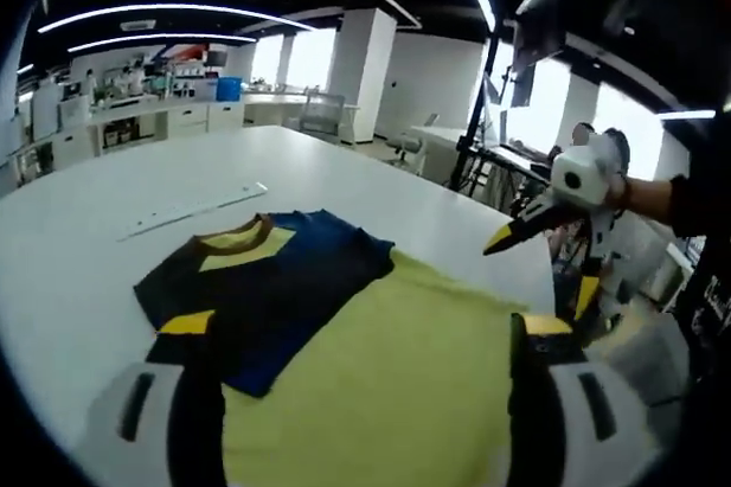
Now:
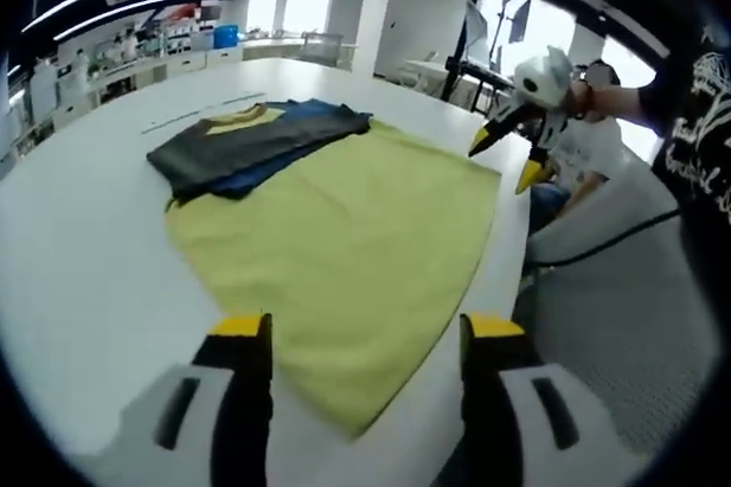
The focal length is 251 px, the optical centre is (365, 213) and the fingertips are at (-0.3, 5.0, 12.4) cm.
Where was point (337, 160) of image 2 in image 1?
[362, 326]
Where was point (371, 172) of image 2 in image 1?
[400, 347]
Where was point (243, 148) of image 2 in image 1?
[248, 307]
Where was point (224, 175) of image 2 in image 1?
[234, 358]
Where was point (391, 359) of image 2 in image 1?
out of view
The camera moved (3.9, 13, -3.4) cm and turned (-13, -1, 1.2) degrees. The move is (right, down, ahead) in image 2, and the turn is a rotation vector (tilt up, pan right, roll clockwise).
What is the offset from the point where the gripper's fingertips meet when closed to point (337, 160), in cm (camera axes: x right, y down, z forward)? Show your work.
In image 1: (362, 326)
Lens distortion: too large to triangulate
Depth by eye ≈ 29.9 cm
Right of the camera ≈ -3.5 cm
Down from the camera ≈ -6.4 cm
From the fingertips = (right, down, depth) - fingertips = (-3.5, -6.4, 29.9) - (-0.3, 5.0, 12.4) = (-3.2, -11.4, 17.5) cm
Between the fingers? no
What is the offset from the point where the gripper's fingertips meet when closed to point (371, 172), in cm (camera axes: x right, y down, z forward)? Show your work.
In image 1: (400, 347)
Lens distortion: too large to triangulate
Depth by eye ≈ 29.0 cm
Right of the camera = (x - centre x) * depth / focal length = (371 - 365) * 29.0 / 251 = 0.7 cm
Down from the camera = (y - centre y) * depth / focal length = (172 - 213) * 29.0 / 251 = -4.7 cm
From the fingertips = (right, down, depth) - fingertips = (0.7, -4.7, 29.0) - (-0.3, 5.0, 12.4) = (1.0, -9.7, 16.6) cm
Between the fingers? no
